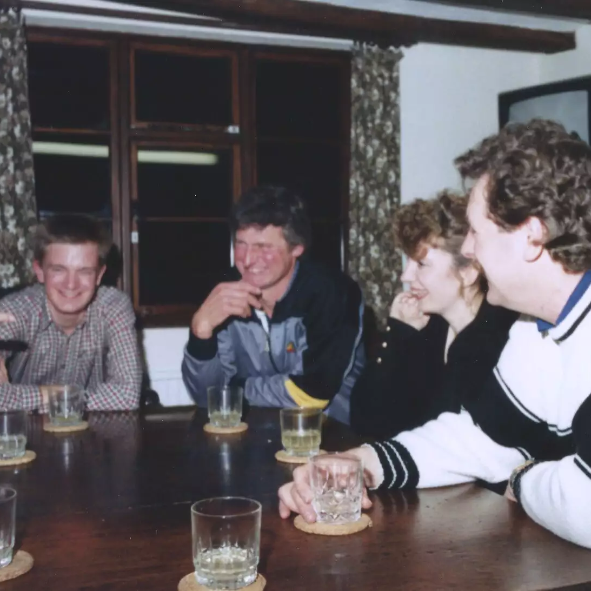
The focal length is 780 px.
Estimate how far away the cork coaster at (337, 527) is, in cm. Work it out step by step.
Opposite edges: (294, 526), (372, 524)
Real size ≈ 11.9 cm
Size in pixels = √((372 − 294)² + (526 − 524)²) = 78 px
Depth = focal length × real size / size in pixels = 780 × 11.9 / 78 = 119.0 cm
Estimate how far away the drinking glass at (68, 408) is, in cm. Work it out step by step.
Opposite edges: (66, 385), (66, 426)
Real size ≈ 10.4 cm
Size in pixels = 426 − 385 = 41 px
Depth = focal length × real size / size in pixels = 780 × 10.4 / 41 = 197.9 cm
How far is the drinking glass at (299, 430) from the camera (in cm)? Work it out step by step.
Opposite edges: (302, 408), (303, 457)
Real size ≈ 10.5 cm
Size in pixels = √((303 − 302)² + (457 − 408)²) = 49 px
Depth = focal length × real size / size in pixels = 780 × 10.5 / 49 = 167.1 cm
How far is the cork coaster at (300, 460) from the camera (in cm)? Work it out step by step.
Opposite edges: (275, 452), (326, 453)
Real size ≈ 10.5 cm
Size in pixels = √((326 − 275)² + (453 − 452)²) = 51 px
Depth = focal length × real size / size in pixels = 780 × 10.5 / 51 = 160.6 cm
